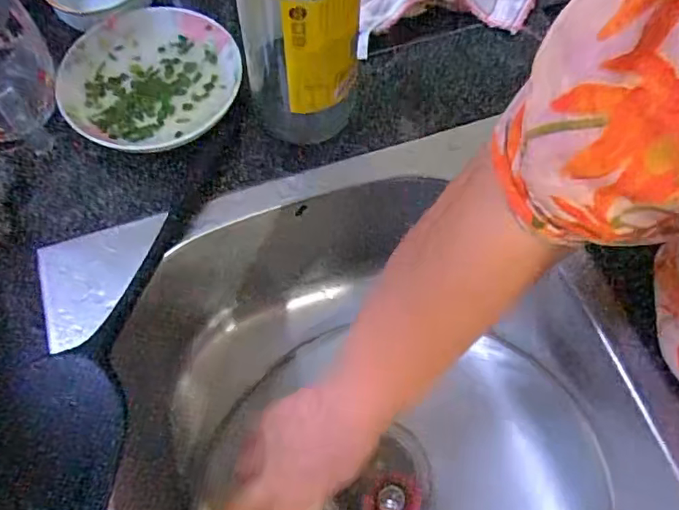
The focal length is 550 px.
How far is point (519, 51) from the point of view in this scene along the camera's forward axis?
1.679ft

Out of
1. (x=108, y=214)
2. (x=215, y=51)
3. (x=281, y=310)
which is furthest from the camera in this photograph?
(x=281, y=310)

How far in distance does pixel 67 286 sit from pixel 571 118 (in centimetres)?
36.1

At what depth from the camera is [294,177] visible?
450 mm

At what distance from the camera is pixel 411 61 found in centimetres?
50.5

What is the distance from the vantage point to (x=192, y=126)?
456 millimetres

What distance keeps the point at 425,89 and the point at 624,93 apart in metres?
0.328

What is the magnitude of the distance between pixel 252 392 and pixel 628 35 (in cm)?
44.8

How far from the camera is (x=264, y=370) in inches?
21.29

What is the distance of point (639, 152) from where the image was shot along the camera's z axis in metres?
0.195

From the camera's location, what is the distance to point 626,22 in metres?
0.177

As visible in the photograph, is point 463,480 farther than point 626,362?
Yes

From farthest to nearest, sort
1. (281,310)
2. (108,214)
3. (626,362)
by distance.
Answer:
1. (281,310)
2. (108,214)
3. (626,362)

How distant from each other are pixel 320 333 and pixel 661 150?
0.398m

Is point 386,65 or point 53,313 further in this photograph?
point 386,65

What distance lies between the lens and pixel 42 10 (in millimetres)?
483

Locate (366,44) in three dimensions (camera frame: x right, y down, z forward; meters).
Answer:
(0.024, -0.190, 0.498)

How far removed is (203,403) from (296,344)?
10.5 centimetres

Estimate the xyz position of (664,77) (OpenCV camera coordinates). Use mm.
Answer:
(107, -59, 183)

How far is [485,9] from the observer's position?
0.516 m

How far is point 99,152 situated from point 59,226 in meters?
0.067

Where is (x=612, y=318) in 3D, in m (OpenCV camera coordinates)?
(0.195, 0.045, 0.396)

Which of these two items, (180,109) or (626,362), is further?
(180,109)
